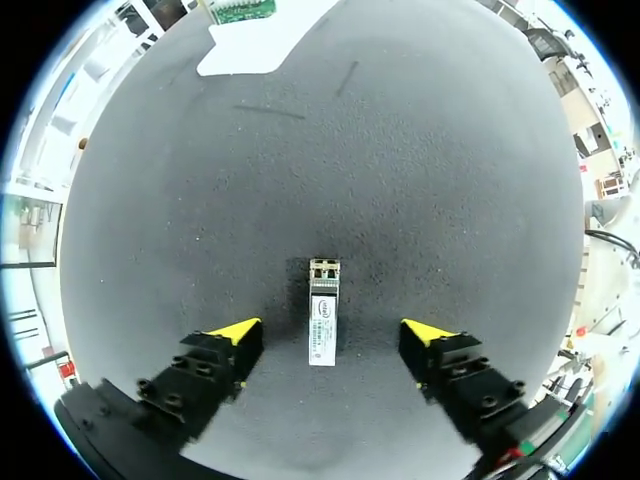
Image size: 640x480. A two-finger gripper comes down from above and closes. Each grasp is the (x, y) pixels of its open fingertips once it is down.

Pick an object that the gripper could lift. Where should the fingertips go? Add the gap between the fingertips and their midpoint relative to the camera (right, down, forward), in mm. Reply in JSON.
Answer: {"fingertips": [[289, 313], [357, 315]], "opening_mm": 35, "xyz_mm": [-3, 35, 102]}

